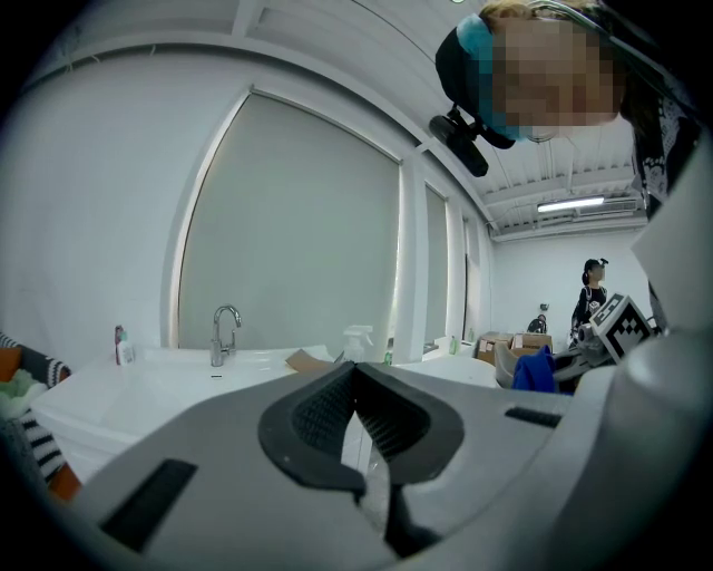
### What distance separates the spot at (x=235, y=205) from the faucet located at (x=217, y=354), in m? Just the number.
0.769

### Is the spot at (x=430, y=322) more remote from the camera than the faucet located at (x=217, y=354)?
yes

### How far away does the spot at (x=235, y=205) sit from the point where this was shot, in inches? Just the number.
30.4

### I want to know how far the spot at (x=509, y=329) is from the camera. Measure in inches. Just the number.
112.0

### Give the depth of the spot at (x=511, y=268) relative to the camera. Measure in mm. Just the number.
3005

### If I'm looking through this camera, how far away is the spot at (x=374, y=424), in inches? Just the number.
3.1

